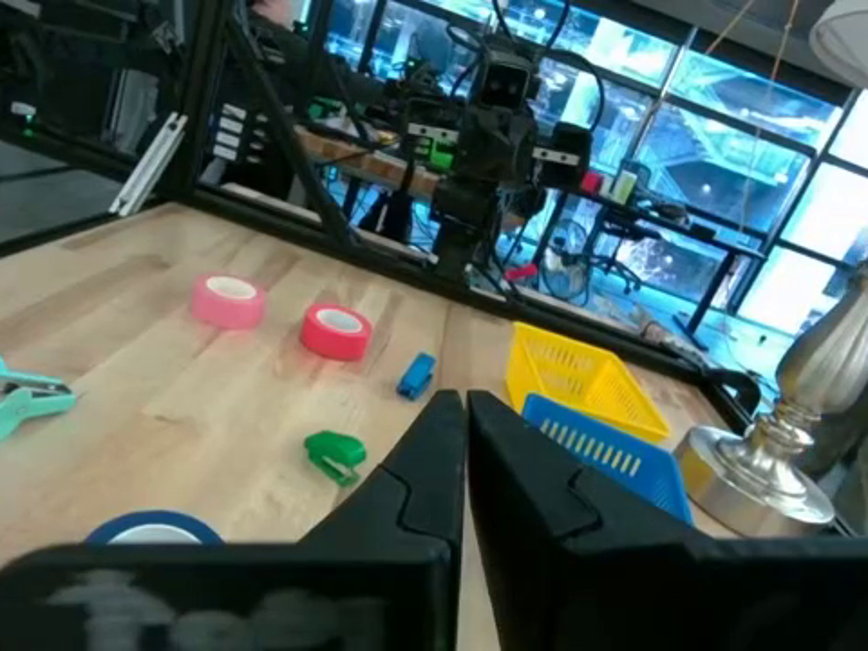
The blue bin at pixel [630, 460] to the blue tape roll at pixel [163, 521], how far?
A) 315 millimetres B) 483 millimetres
A) 315 millimetres
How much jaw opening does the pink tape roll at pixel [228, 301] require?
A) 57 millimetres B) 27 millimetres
A) 57 millimetres
